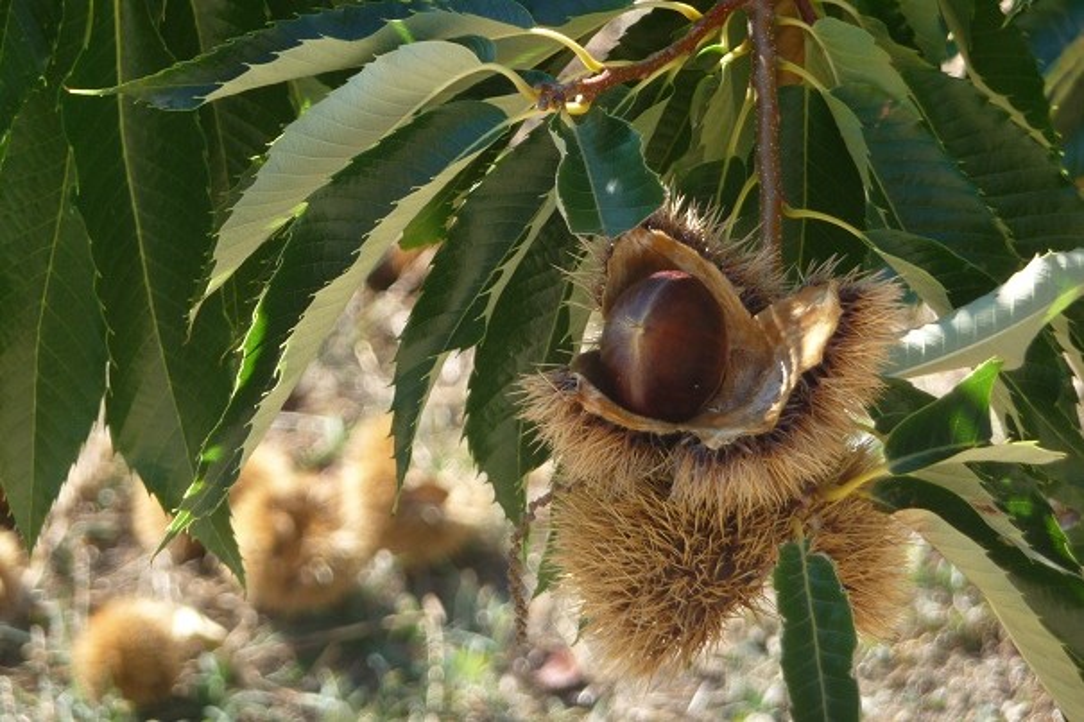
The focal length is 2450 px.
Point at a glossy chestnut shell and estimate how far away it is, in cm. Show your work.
Pixel: (665, 346)
Edge pixels: (658, 418), (671, 271)
Size in the image = √((671 - 658)² + (418 - 271)²) = 148 px
Physical size ≈ 2.9 cm
Depth = focal length · physical size / size in the image = 2450 · 2.9 / 148 = 48.0 cm
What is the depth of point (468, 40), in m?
0.489
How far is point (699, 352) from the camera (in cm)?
48.2
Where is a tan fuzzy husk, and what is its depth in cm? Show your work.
Pixel: (757, 446)
Edge pixels: (559, 457), (903, 325)
Size in the image = √((903 - 559)² + (457 - 325)²) = 368 px
Physical size ≈ 7.1 cm
Depth = focal length · physical size / size in the image = 2450 · 7.1 / 368 = 47.3 cm
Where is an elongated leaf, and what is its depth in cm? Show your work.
Pixel: (332, 275)
Edge pixels: (171, 529), (457, 103)
Size in the image = √((457 - 171)² + (529 - 103)²) = 513 px
Physical size ≈ 10.2 cm
Depth = focal length · physical size / size in the image = 2450 · 10.2 / 513 = 48.7 cm
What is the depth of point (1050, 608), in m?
0.494
